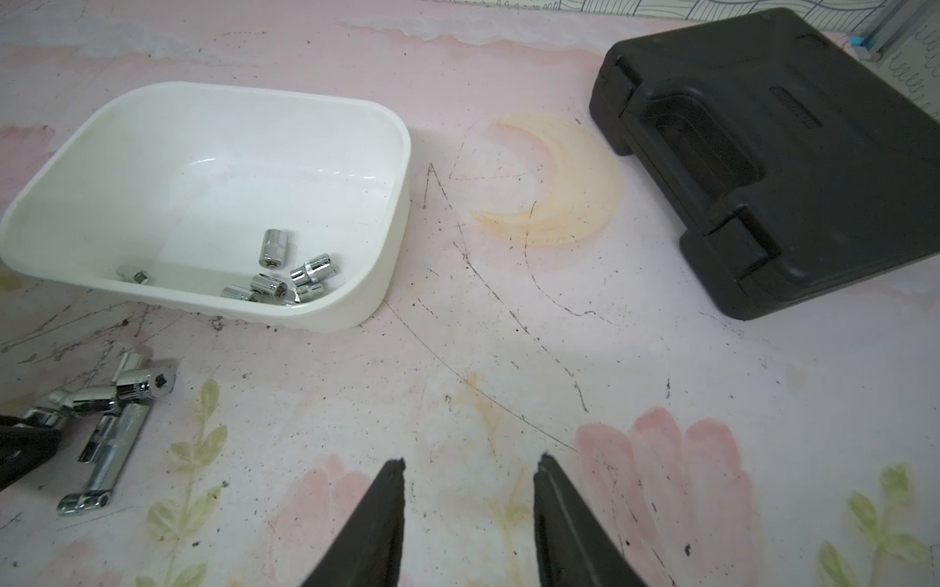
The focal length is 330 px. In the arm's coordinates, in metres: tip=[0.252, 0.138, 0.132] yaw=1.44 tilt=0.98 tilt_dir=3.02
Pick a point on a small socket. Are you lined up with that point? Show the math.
Small socket: pixel (272, 258)
Spot straight below the gripper: (466, 482)
Offset right in the picture ≈ -0.157 m
Offset up in the picture ≈ 0.146 m
Picture right, in the arm's axes = (cos(yaw), sin(yaw)) = (cos(1.44), sin(1.44)) = (0.130, 0.991)
Picture up, in the arm's axes = (-sin(yaw), cos(yaw)) = (-0.991, 0.130)
Move = offset right * picture right + offset up * picture up = -0.157 * (0.130, 0.991) + 0.146 * (-0.991, 0.130) = (-0.165, -0.137) m
Target = tip + move = (0.252, 0.138) + (-0.165, -0.137) = (0.087, 0.001) m
Distance to move = sqrt((-0.165)^2 + (-0.137)^2) = 0.214 m
Lined up (within 0.02 m)? 0.214 >= 0.02, so no
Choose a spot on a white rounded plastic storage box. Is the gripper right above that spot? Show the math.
White rounded plastic storage box: pixel (194, 166)
Spot straight below the gripper: (466, 482)
Offset right in the picture ≈ -0.255 m
Offset up in the picture ≈ 0.238 m
Picture right, in the arm's axes = (cos(yaw), sin(yaw)) = (cos(1.44), sin(1.44)) = (0.130, 0.991)
Picture up, in the arm's axes = (-sin(yaw), cos(yaw)) = (-0.991, 0.130)
Move = offset right * picture right + offset up * picture up = -0.255 * (0.130, 0.991) + 0.238 * (-0.991, 0.130) = (-0.269, -0.222) m
Target = tip + move = (0.252, 0.138) + (-0.269, -0.222) = (-0.017, -0.084) m
Distance to move = sqrt((-0.269)^2 + (-0.222)^2) = 0.349 m
Lined up (within 0.02 m)? 0.349 >= 0.02, so no
